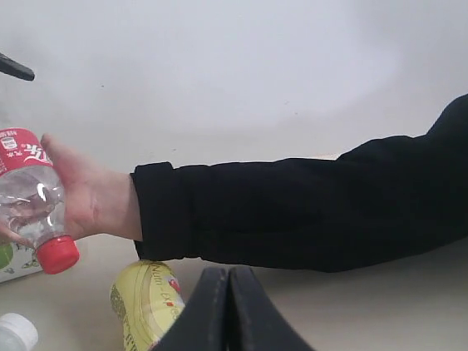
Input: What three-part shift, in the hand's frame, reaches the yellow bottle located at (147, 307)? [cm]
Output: left by 6.0, then down by 13.7, then forward by 17.7
